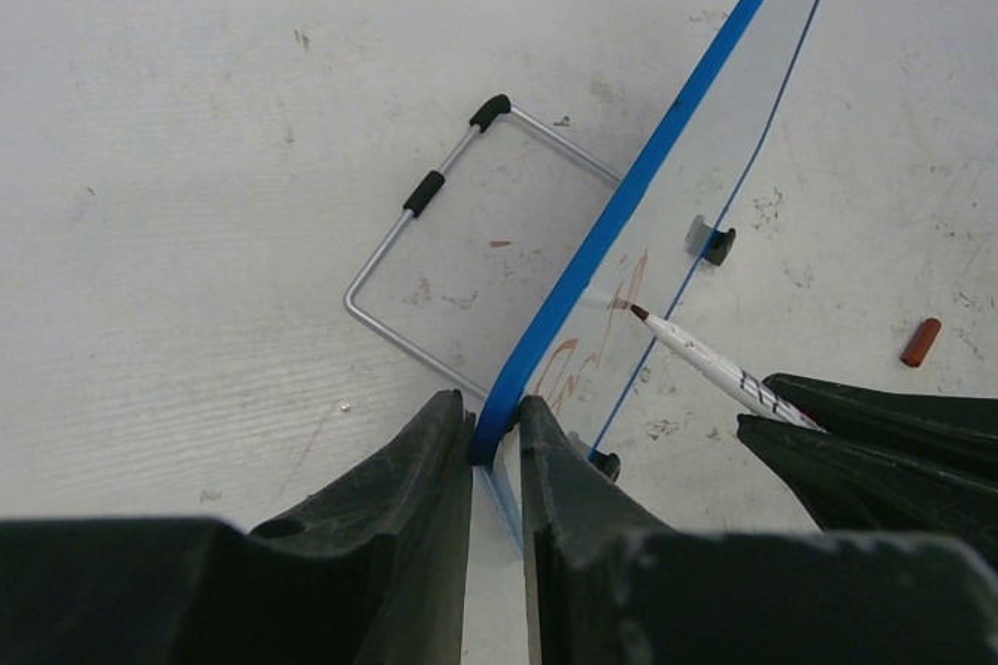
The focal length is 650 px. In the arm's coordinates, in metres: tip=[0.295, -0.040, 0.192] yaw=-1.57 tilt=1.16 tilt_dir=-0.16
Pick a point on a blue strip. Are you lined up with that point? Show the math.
Blue strip: pixel (533, 345)
Going straight down, the gripper lands at: (492, 408)
Offset right in the image ≈ 0.003 m
Offset up in the image ≈ 0.011 m
Image right, in the arm's axes = (cos(yaw), sin(yaw)) = (cos(-1.57), sin(-1.57)) = (0.001, -1.000)
Image up, in the arm's axes = (-sin(yaw), cos(yaw)) = (1.000, 0.001)
Move = offset right * image right + offset up * image up = 0.003 * (0.001, -1.000) + 0.011 * (1.000, 0.001) = (0.011, -0.003) m
New position = tip + move = (0.295, -0.040) + (0.011, -0.003) = (0.306, -0.043) m
Length of the move = sqrt(0.011^2 + (-0.003)^2) = 0.011 m
Lined up (within 0.02 m)? 0.011 < 0.02, so yes
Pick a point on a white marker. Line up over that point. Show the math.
White marker: pixel (725, 374)
Going straight down, the gripper lands at: (492, 408)
Offset right in the image ≈ 0.098 m
Offset up in the image ≈ 0.022 m
Image right, in the arm's axes = (cos(yaw), sin(yaw)) = (cos(-1.57), sin(-1.57)) = (0.001, -1.000)
Image up, in the arm's axes = (-sin(yaw), cos(yaw)) = (1.000, 0.001)
Move = offset right * image right + offset up * image up = 0.098 * (0.001, -1.000) + 0.022 * (1.000, 0.001) = (0.022, -0.098) m
New position = tip + move = (0.295, -0.040) + (0.022, -0.098) = (0.317, -0.138) m
Length of the move = sqrt(0.022^2 + (-0.098)^2) = 0.100 m
Lined up to begin with (within 0.02 m)? 0.100 >= 0.02, so no
